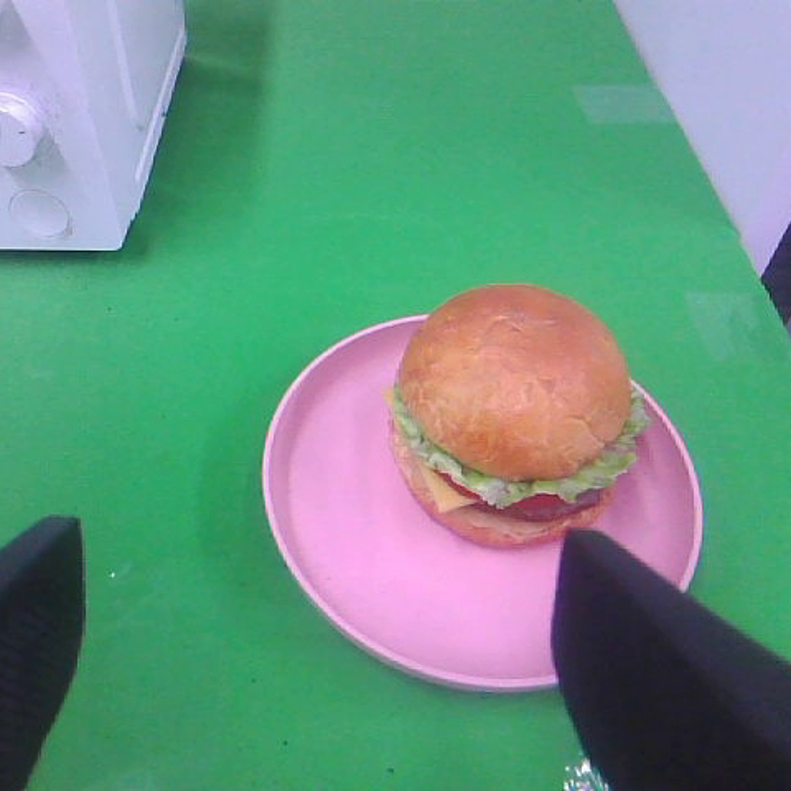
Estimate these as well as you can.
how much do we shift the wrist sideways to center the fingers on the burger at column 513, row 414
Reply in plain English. The left/right displacement of the burger at column 513, row 414 relative to the tool tip is 3.0in right.
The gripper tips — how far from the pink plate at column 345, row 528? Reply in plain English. Straight-line range from the fingertips to the pink plate at column 345, row 528: 10.7in.
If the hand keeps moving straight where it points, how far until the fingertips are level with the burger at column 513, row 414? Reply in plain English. The remaining forward travel before the fingers are even with the burger at column 513, row 414 is 7.5in.
